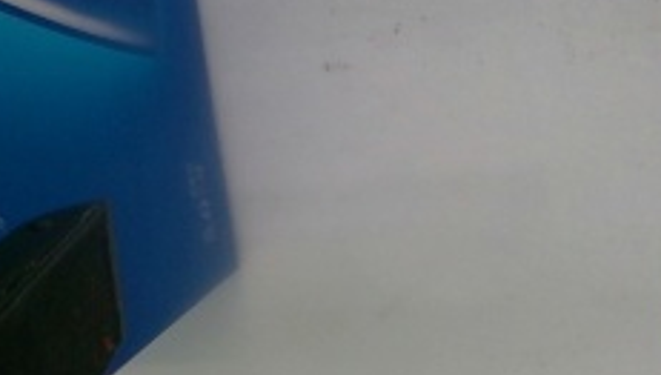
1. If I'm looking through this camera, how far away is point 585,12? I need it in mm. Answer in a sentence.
In camera coordinates, point 585,12 has a depth of 237 mm.
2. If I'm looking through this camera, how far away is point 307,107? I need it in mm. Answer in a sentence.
In camera coordinates, point 307,107 has a depth of 262 mm.
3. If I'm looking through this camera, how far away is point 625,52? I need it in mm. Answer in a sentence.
In camera coordinates, point 625,52 has a depth of 237 mm.
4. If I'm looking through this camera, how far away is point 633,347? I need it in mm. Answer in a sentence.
In camera coordinates, point 633,347 has a depth of 256 mm.
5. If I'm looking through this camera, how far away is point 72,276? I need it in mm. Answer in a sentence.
In camera coordinates, point 72,276 has a depth of 82 mm.
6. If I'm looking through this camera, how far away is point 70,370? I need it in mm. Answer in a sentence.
In camera coordinates, point 70,370 has a depth of 81 mm.
